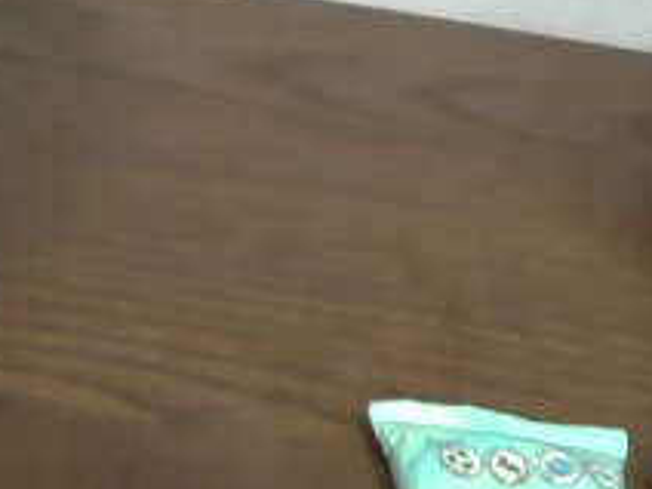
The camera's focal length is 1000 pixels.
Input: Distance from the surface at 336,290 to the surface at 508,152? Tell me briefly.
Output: Somewhere around 14 centimetres.
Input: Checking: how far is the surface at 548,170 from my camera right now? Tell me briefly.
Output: Looks like 47 centimetres.
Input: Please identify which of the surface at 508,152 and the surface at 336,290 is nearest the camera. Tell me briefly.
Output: The surface at 336,290 is closest.
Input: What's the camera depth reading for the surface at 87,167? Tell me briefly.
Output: The surface at 87,167 sits about 43 centimetres away.
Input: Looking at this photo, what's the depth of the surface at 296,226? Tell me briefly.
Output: Estimated at 41 centimetres.
